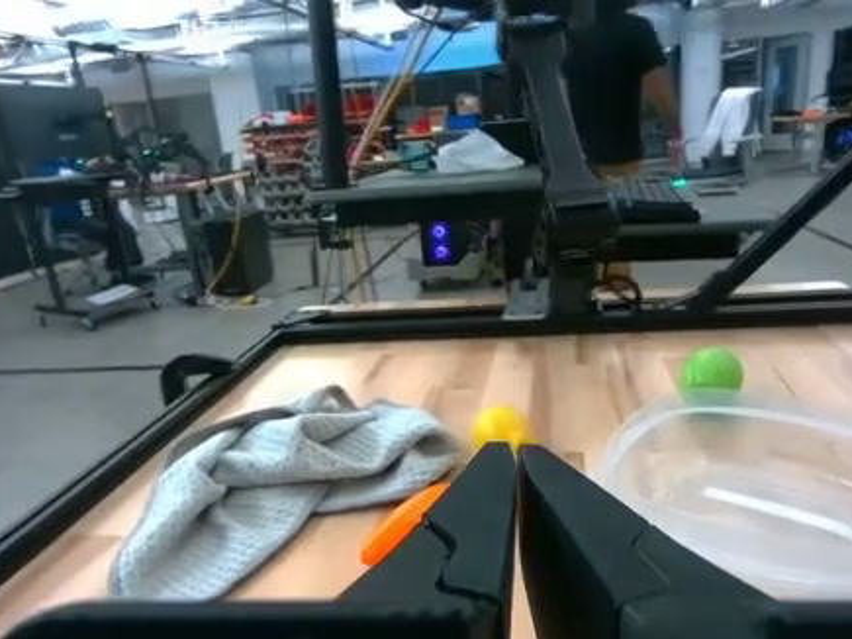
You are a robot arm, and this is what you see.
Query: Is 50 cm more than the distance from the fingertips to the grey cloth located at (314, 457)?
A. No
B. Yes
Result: B. Yes
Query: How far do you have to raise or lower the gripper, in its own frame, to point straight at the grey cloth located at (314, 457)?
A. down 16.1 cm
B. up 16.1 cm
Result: A. down 16.1 cm
